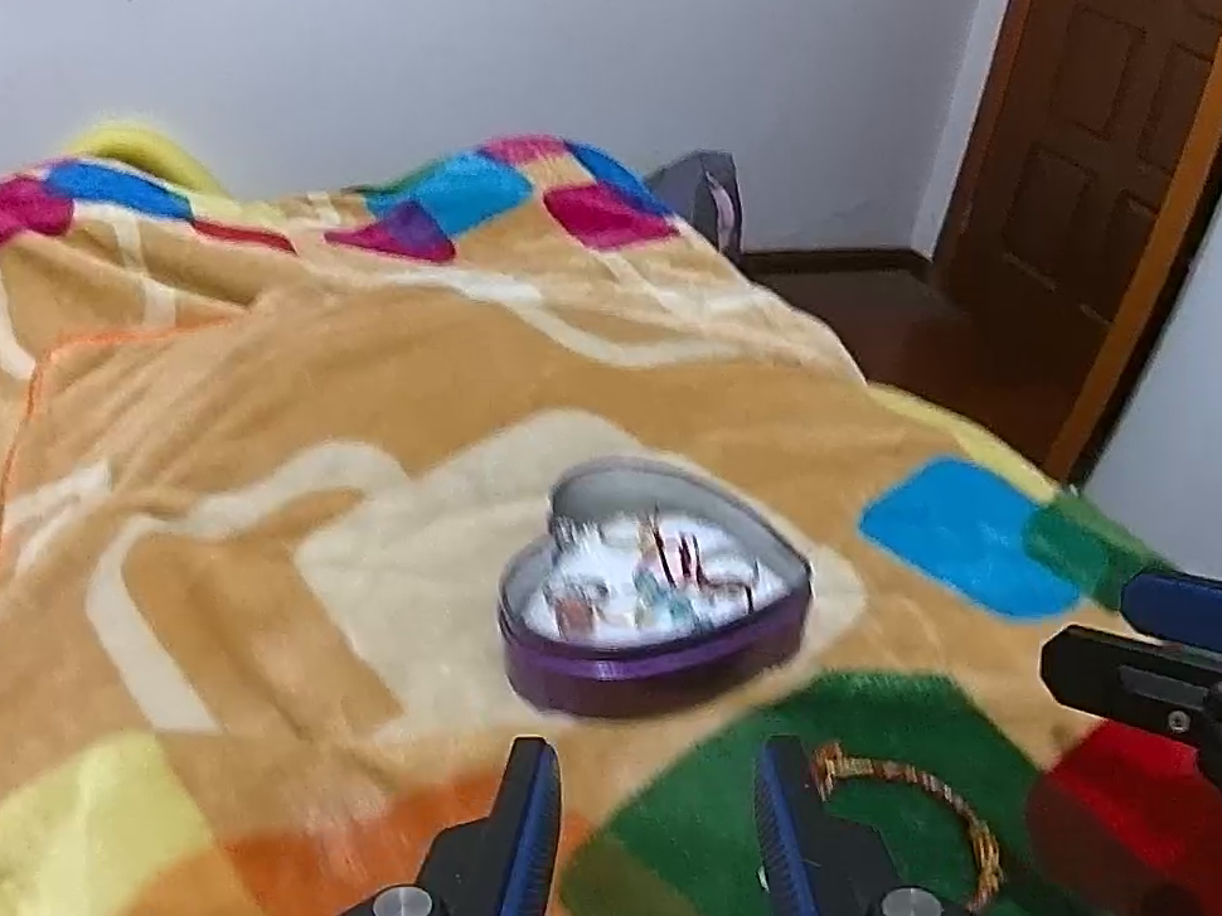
Input: Which one is closer to the lens, the wooden door at x=1125, y=32 or the purple heart-shaped tin at x=645, y=681, in this image?
Output: That's the purple heart-shaped tin.
Input: Tell me if the purple heart-shaped tin at x=645, y=681 would slide into a 20 centimeters opening without touching the sides.
Output: yep
Input: how far is it the wooden door at x=1125, y=32 to the patterned orange blanket at x=180, y=459
Use centimetres.
Output: Approximately 204.9 centimeters.
Input: How far is the patterned orange blanket at x=180, y=459 from where the picture was taken in centimetres?
Output: It's about 29.1 centimeters away.
